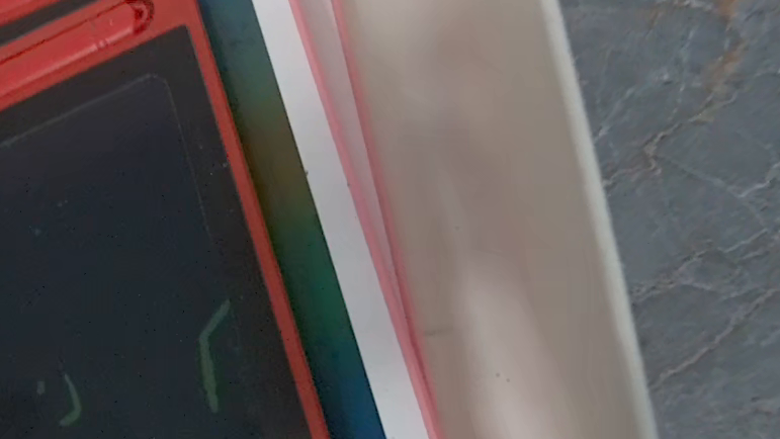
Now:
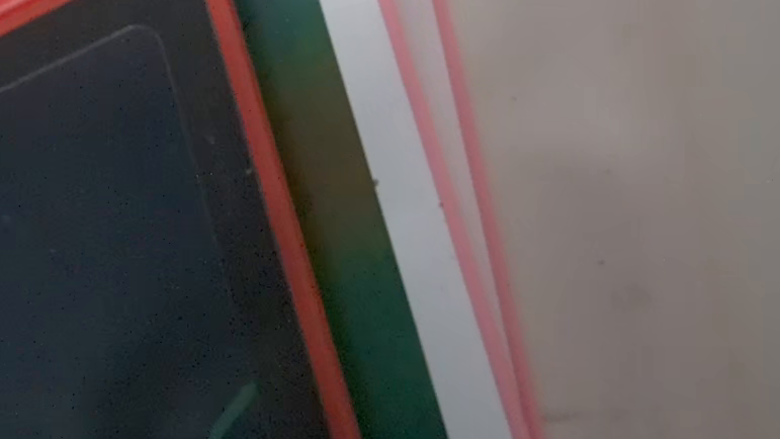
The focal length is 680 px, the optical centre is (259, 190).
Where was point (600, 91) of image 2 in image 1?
[453, 115]
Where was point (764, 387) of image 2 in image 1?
[558, 300]
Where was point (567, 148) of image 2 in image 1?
[434, 152]
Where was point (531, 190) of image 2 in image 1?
[412, 181]
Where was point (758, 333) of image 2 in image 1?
[553, 265]
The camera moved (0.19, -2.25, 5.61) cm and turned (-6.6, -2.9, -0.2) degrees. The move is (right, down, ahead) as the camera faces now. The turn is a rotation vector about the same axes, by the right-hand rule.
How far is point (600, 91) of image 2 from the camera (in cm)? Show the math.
In image 1: (453, 115)
Lens distortion: small
With the camera's turn undone = (453, 115) rotated by (6.6, 2.9, 0.2) degrees = (496, 33)
Parallax in x = 496 - 600 = -104 px
Pixels from centre = 496 - 259 = 237 px
Depth = (focal length · move right - pixels from centre · move ahead) / parallax = (680 · 0.19 - 237 · 5.61) / (-104) = (129.2 - 1329.57) / (-104) = -1200.37 / (-104) = 11.5 cm
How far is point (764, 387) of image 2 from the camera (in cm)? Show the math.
In image 1: (558, 300)
Lens distortion: small, but non-square pixels can throw off triangulation
Depth ≈ 10.6 cm
